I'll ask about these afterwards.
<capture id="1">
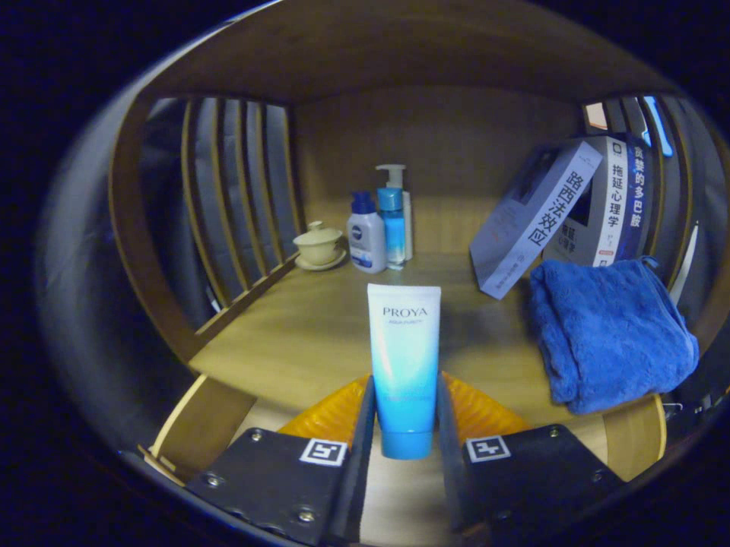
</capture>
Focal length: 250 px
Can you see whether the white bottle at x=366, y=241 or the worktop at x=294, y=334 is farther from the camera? The white bottle
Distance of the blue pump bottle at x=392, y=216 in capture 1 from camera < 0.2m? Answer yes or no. No
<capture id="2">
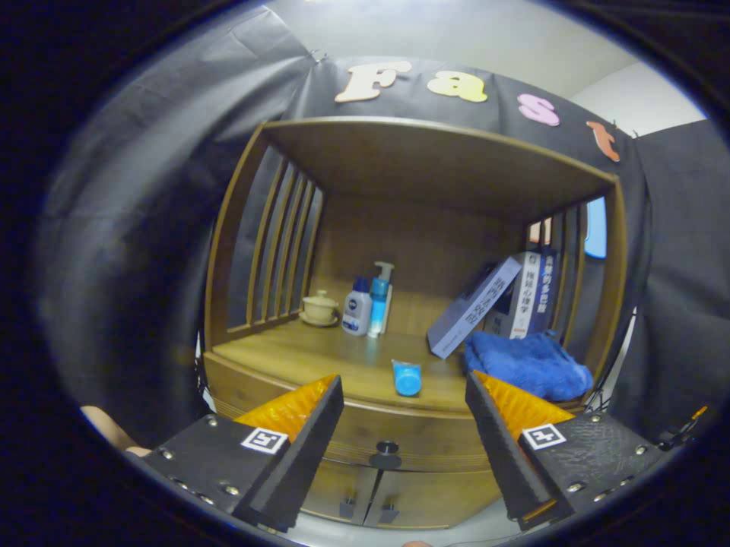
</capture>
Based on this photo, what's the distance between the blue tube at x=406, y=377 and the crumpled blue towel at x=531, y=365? 0.169m
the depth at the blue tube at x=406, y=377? 0.265m
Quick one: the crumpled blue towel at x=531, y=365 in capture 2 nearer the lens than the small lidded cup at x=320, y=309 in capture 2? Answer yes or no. Yes
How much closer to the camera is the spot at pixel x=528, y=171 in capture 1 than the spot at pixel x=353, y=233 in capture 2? 0.355m
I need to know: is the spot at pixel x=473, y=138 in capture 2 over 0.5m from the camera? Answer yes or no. No
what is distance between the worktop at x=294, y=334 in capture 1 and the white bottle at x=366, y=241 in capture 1 0.182m
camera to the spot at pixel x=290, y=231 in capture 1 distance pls 0.460m
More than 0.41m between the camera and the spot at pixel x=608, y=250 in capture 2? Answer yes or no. No
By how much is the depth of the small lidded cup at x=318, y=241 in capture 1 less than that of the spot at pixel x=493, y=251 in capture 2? 0.172m
